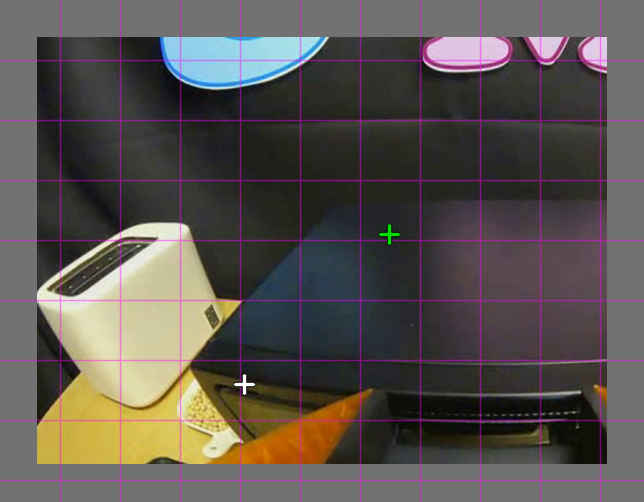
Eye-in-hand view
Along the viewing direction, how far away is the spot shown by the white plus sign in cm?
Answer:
17.4
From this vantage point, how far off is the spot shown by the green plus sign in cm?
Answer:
27.5
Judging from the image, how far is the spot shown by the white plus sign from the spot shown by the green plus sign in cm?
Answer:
15.3
